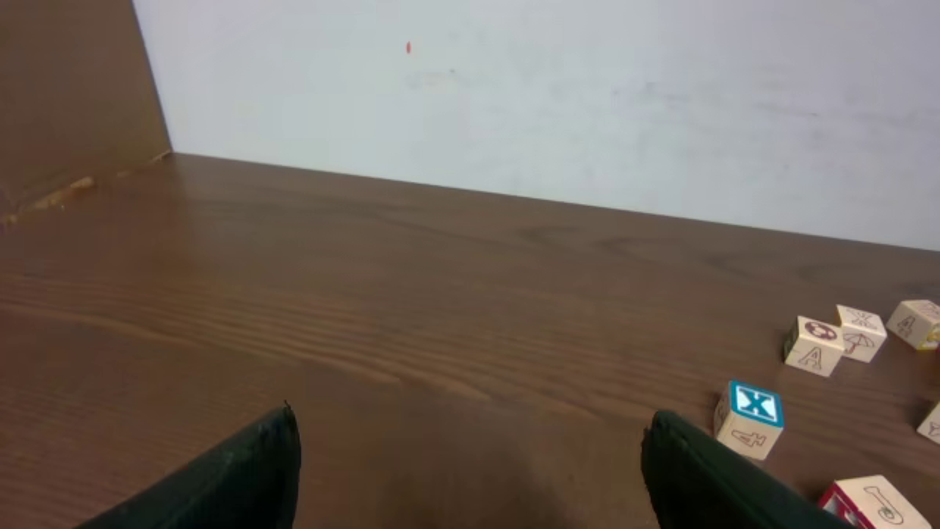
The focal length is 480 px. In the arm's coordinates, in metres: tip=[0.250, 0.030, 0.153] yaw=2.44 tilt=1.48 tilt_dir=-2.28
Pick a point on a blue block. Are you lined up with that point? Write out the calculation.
Blue block: pixel (754, 404)
Going straight down, the gripper lands: below the image
Error right in the image ≈ 0.183 m
Error up in the image ≈ 0.140 m
Image right, in the arm's axes = (cos(yaw), sin(yaw)) = (cos(2.44), sin(2.44)) = (-0.764, 0.645)
Image up, in the arm's axes = (-sin(yaw), cos(yaw)) = (-0.645, -0.764)
Move = error right × image right + error up × image up = 0.183 × (-0.764, 0.645) + 0.140 × (-0.645, -0.764) = (-0.230, 0.011) m
Goal = tip + move = (0.250, 0.030) + (-0.230, 0.011) = (0.020, 0.041) m
Distance to move = √((-0.230)² + 0.011²) = 0.230 m
Lined up (within 0.02 m)? 0.230 ≥ 0.02, so no
